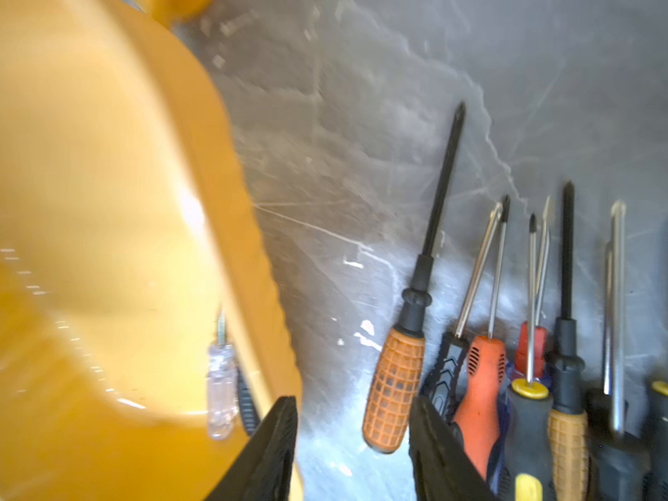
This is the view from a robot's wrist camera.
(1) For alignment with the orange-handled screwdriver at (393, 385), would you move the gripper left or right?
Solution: right
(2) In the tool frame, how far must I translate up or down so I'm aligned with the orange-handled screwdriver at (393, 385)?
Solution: Down by 4.2 cm
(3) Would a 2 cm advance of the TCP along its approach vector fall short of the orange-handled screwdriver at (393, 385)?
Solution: Yes
